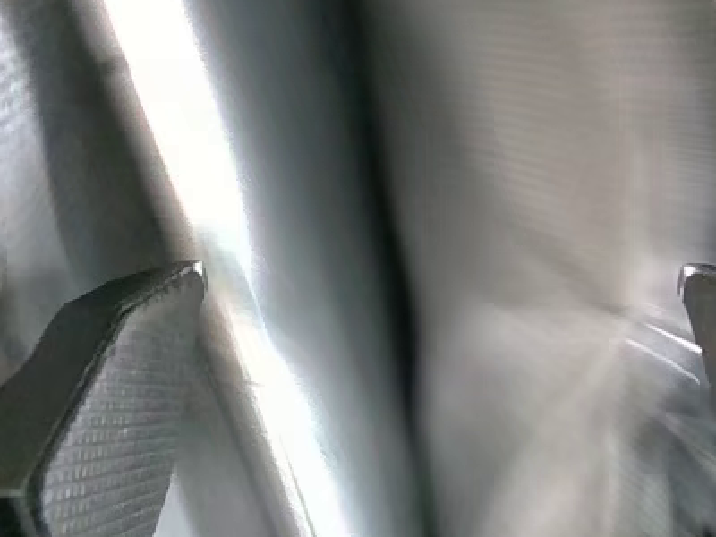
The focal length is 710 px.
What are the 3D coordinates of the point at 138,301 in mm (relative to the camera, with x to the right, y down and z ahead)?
(-25, 4, 81)

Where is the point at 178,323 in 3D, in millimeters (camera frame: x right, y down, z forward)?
(-22, 7, 89)

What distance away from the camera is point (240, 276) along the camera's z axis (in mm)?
110

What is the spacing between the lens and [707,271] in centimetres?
9.9

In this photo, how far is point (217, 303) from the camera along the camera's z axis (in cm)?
10.7

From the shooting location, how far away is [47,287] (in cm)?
9.9

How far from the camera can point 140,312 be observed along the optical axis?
0.08 meters

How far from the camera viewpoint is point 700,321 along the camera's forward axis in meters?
0.10

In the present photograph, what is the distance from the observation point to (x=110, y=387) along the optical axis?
7.3cm

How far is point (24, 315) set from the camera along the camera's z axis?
9.8 centimetres

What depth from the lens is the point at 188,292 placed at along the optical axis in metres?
0.09
